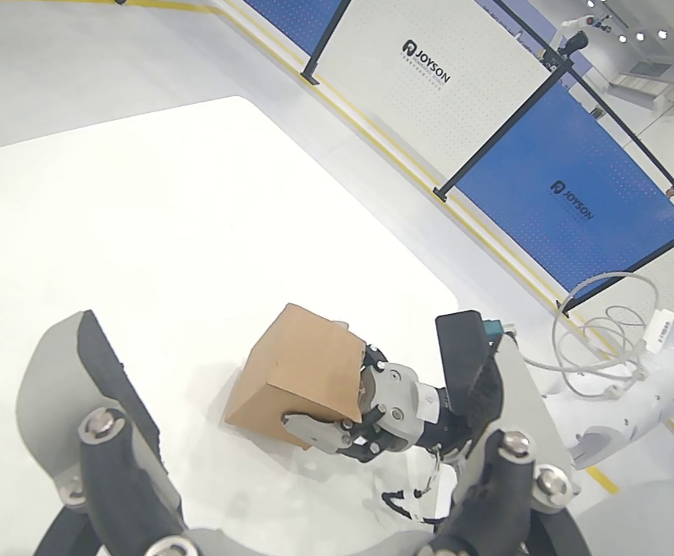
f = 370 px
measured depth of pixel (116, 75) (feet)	5.4
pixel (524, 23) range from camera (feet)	8.3
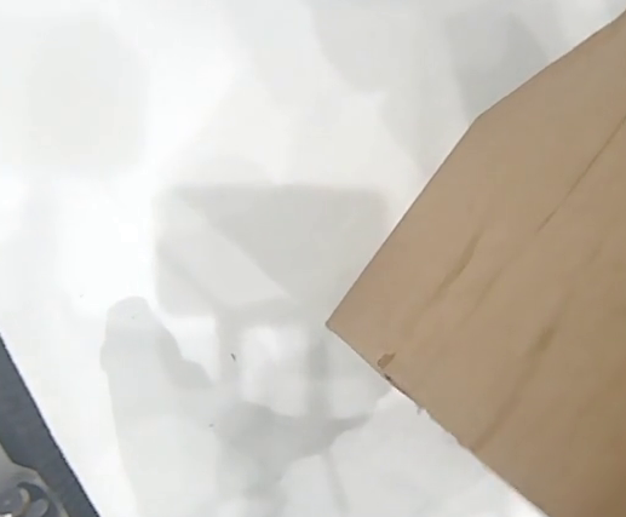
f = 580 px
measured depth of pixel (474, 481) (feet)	0.6
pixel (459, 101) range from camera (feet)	0.6
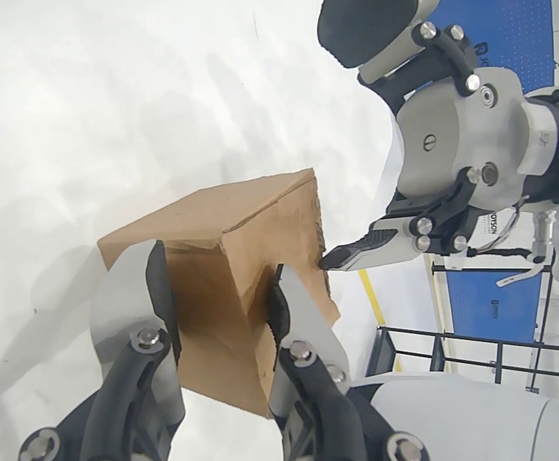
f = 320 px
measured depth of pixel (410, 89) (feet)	0.6
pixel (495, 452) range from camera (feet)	1.1
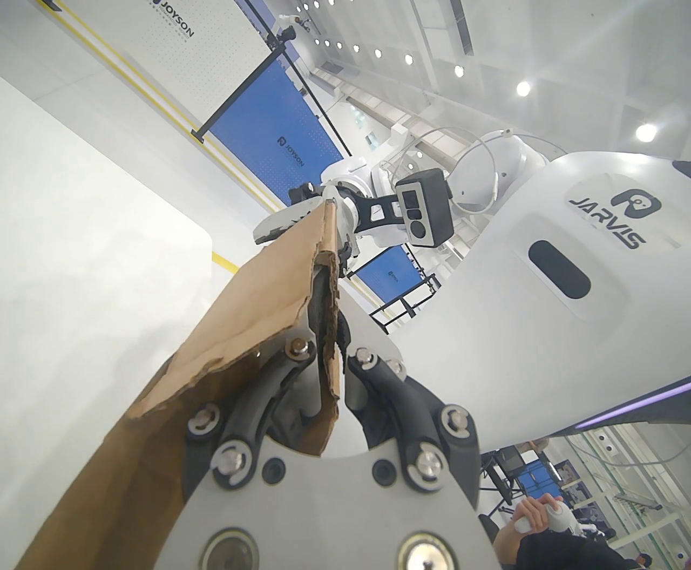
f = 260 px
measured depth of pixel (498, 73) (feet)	12.4
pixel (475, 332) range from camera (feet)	1.0
